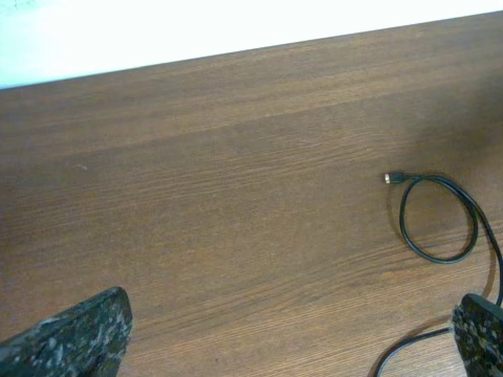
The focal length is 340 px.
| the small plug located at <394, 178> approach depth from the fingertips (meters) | 0.372 |
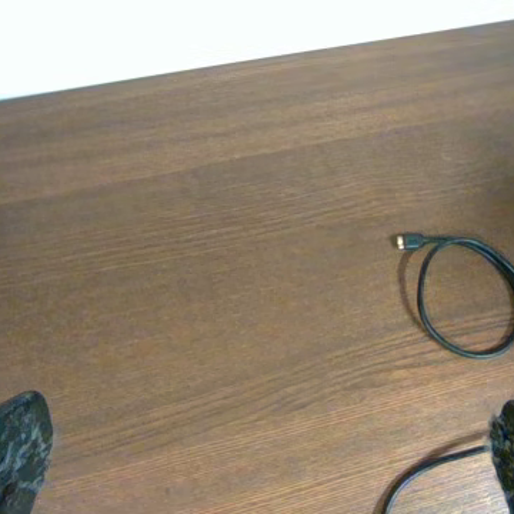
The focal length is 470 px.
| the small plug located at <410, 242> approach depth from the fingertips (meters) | 0.371 |
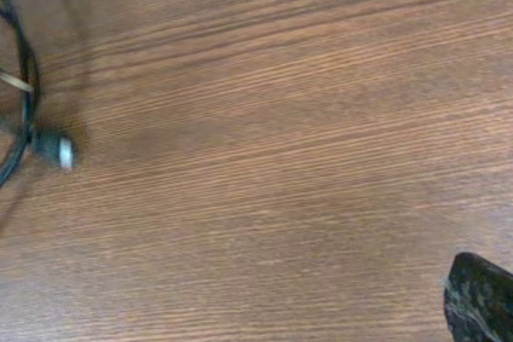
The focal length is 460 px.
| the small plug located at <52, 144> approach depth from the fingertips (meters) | 0.220 |
